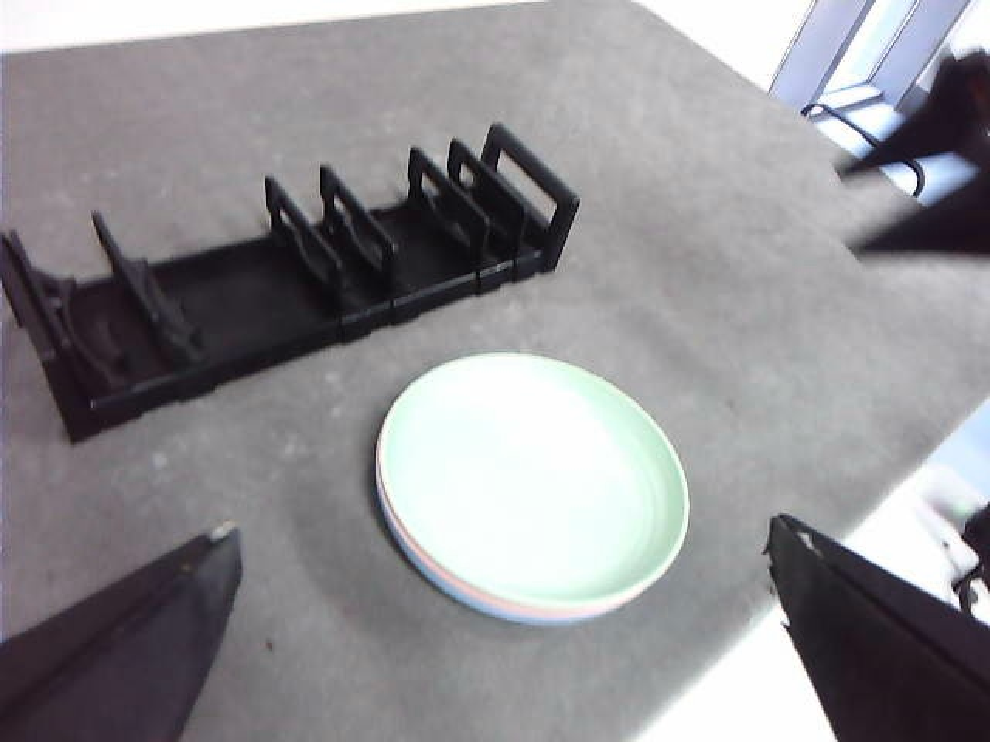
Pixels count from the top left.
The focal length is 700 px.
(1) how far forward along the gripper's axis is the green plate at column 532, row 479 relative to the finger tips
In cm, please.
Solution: 32.4
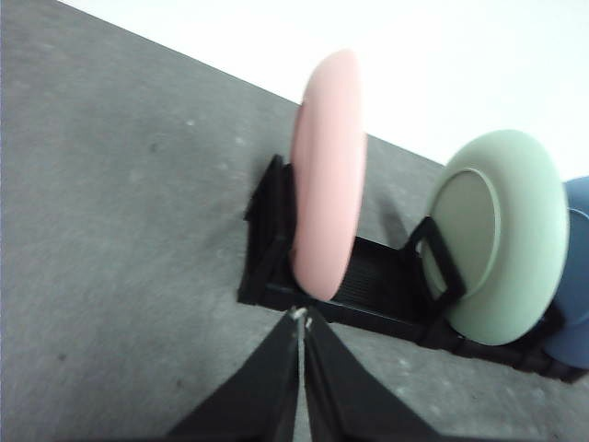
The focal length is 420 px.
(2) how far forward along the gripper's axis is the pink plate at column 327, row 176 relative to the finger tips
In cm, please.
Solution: 15.1
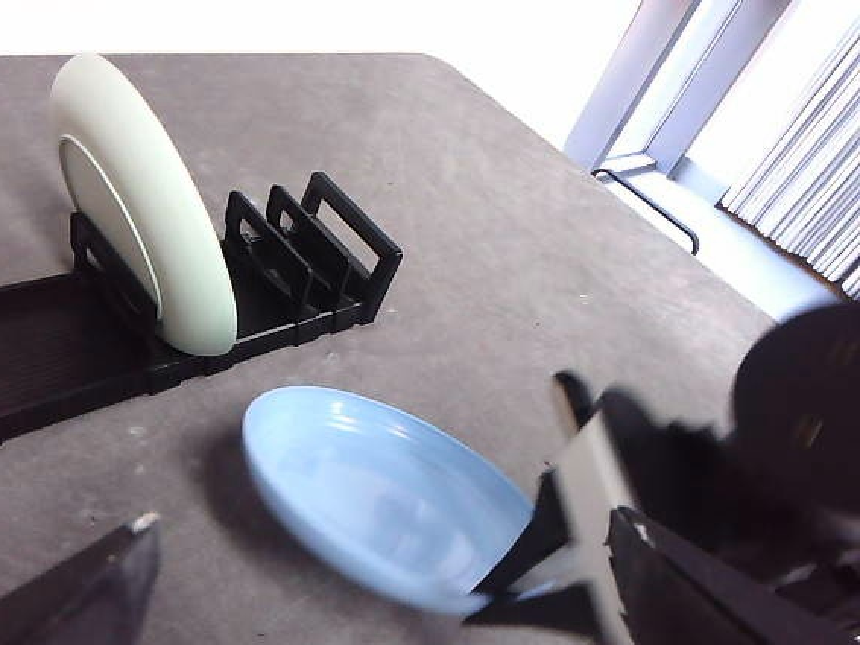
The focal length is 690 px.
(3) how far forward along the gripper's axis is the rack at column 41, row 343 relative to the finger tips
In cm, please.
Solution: 34.6
